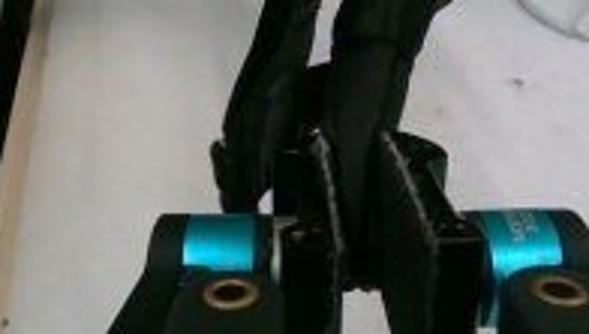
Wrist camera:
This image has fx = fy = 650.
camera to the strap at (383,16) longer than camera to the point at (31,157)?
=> nope
